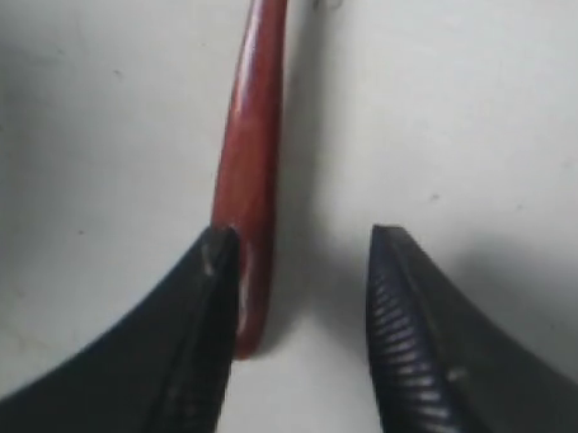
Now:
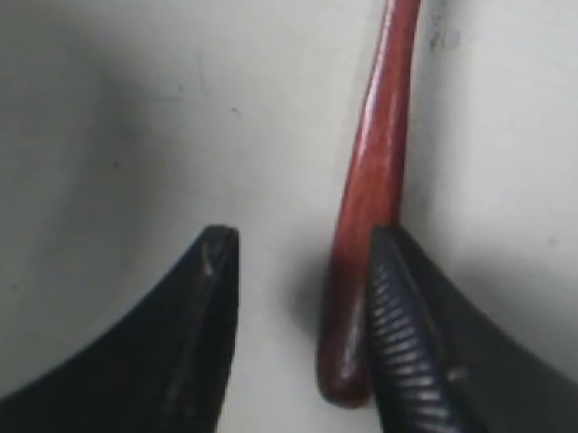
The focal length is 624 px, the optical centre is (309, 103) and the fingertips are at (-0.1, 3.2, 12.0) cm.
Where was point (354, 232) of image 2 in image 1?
[231, 192]
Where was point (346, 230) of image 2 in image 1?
[224, 190]
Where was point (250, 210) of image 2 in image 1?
[133, 173]
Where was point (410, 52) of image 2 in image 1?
[284, 14]
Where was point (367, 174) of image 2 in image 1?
[241, 134]
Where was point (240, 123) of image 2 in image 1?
[122, 86]
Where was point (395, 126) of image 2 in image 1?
[270, 87]
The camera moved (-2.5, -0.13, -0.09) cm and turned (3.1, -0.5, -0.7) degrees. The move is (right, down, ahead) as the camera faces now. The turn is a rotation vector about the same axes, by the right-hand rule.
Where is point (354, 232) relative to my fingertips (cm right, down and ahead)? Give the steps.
In image 1: (231, 192)
Lens distortion: small
Without the rotation = (231, 192) rotated by (-3.1, 0.5, 0.7) degrees = (235, 226)
Shift in x = 235 - 354 = -119 px
Pixels from centre = 235 - 309 = -74 px
Depth = (focal length * move right - pixels from centre * move ahead) / shift = (624 * (-2.5) - (-74) * (-0.09)) / (-119) = (-1560 - 6.66) / (-119) = -1566.66 / (-119) = 13.2 cm
Right of the camera = (x - centre x) * depth / focal length = (354 - 309) * 13.2 / 624 = 1.0 cm
Down from the camera = (y - centre y) * depth / focal length = (232 - 103) * 13.2 / 624 = 2.7 cm
From the fingertips = (right, down, depth) - fingertips = (1.0, 2.7, 13.2) - (-0.1, 3.2, 12.0) = (1.1, -0.5, 1.2) cm
Between the fingers? maybe
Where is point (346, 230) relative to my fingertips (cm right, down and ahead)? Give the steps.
In image 1: (224, 190)
Lens distortion: small
Without the rotation = (224, 190) rotated by (-3.1, 0.5, 0.7) degrees = (228, 224)
Shift in x = 228 - 346 = -118 px
Pixels from centre = 228 - 309 = -81 px
Depth = (focal length * move right - pixels from centre * move ahead) / shift = (624 * (-2.5) - (-81) * (-0.09)) / (-118) = (-1560 - 7.29) / (-118) = -1567.29 / (-118) = 13.3 cm
Right of the camera = (x - centre x) * depth / focal length = (346 - 309) * 13.3 / 624 = 0.8 cm
Down from the camera = (y - centre y) * depth / focal length = (230 - 103) * 13.3 / 624 = 2.7 cm
From the fingertips = (right, down, depth) - fingertips = (0.8, 2.7, 13.3) - (-0.1, 3.2, 12.0) = (0.9, -0.5, 1.3) cm
Between the fingers? maybe
